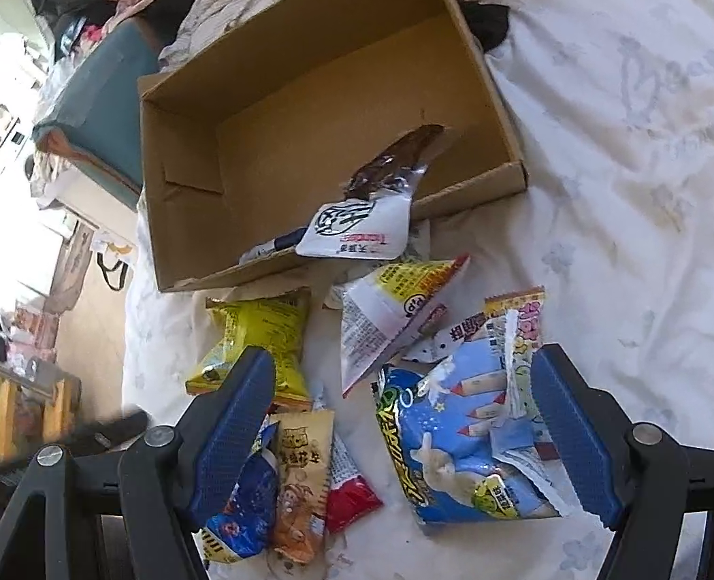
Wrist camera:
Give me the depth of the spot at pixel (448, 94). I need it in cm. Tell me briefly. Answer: The z-distance from the camera to the spot at pixel (448, 94) is 30.6 cm.
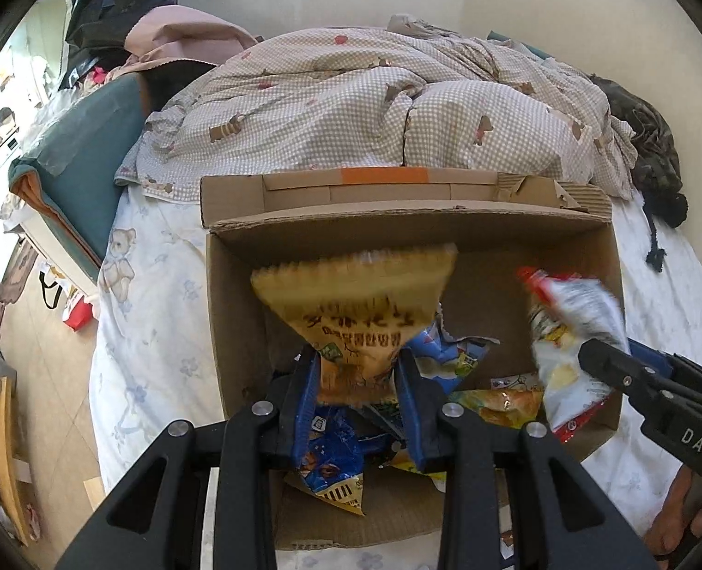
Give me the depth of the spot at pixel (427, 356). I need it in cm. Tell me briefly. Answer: The z-distance from the camera to the spot at pixel (427, 356) is 17.3 cm.
